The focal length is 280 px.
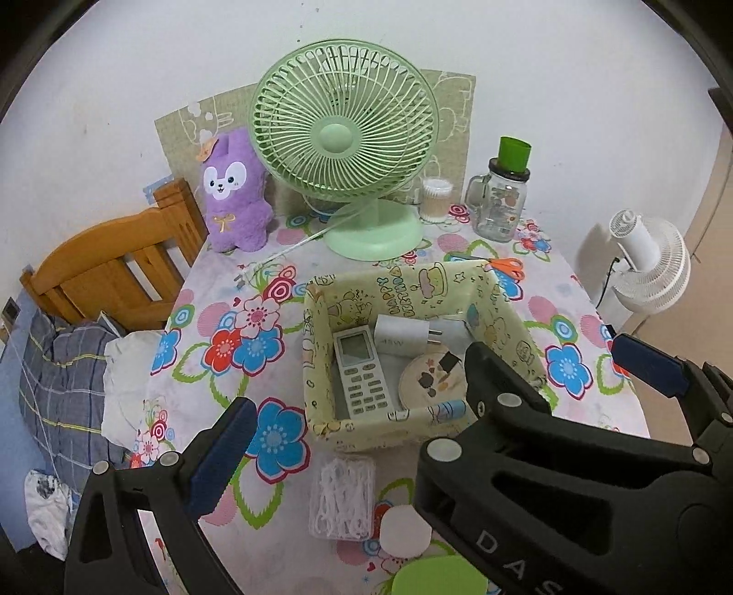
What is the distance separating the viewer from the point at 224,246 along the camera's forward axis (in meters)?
0.458

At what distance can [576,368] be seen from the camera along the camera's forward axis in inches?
11.86

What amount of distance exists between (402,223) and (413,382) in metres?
0.290

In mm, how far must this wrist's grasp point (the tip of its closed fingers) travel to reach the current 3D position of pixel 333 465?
160

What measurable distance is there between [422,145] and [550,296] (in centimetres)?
29.8

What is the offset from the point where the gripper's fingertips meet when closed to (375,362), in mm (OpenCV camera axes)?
(6, 10, 165)

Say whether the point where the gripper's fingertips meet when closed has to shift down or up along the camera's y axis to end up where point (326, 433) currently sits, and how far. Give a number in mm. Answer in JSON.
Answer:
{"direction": "down", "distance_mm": 44}

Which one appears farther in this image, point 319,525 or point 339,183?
point 339,183

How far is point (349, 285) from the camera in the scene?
284mm

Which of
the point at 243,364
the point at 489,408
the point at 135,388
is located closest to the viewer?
the point at 489,408

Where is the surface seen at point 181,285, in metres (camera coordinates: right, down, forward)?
(-0.497, -0.091, 0.617)

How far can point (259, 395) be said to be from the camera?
0.304m

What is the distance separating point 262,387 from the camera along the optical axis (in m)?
0.311

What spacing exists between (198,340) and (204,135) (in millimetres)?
378

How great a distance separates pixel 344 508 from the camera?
216mm

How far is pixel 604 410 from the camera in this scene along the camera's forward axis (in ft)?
0.852

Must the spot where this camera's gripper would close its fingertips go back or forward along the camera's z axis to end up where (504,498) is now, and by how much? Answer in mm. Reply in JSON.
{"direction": "back", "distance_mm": 86}

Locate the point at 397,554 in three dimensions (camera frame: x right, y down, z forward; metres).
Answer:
(0.024, 0.208, 0.184)

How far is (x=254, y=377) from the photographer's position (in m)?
0.319

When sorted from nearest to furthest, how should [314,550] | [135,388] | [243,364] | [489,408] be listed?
[489,408] < [314,550] < [243,364] < [135,388]

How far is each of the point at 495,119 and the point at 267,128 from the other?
42.2 cm

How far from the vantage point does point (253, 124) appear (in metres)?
0.249

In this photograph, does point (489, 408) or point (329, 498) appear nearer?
point (489, 408)

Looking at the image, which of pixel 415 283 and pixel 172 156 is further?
pixel 172 156

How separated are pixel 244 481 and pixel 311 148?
1.194 feet

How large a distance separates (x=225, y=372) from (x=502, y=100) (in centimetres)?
64.9

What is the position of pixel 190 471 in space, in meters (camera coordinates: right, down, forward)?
(-0.053, 0.045, 0.062)
